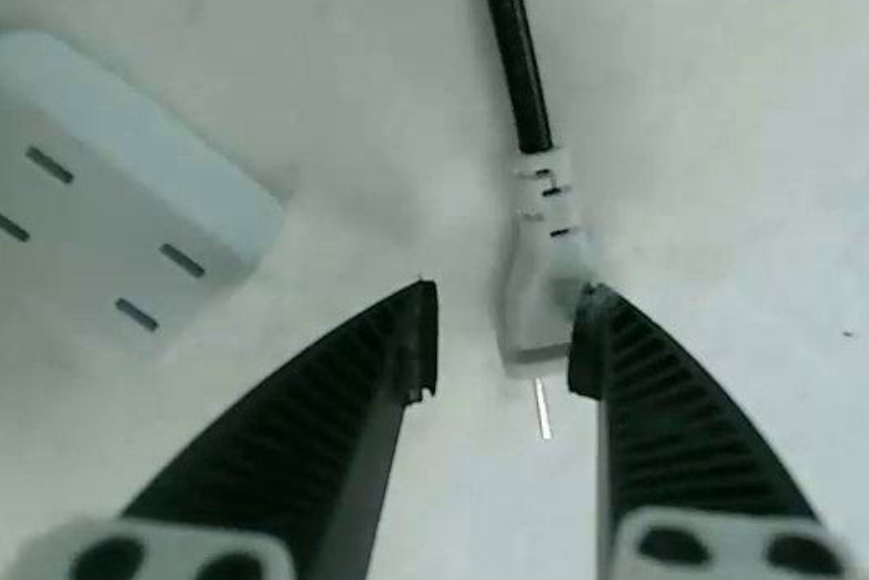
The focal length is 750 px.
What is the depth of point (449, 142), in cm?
12.5
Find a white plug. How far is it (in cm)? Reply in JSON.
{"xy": [545, 260], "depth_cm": 12.8}
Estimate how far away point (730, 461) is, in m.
0.088
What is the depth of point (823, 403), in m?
0.147
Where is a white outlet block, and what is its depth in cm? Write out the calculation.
Position in the image: (95, 206)
Edges: (23, 297), (144, 96)
Apparent size = sqrt((144 - 23)**2 + (297 - 96)**2) = 235 px
Physical size ~ 3.6 cm
Distance = focal length * physical size / apparent size = 750 * 3.6 / 235 = 11.5 cm
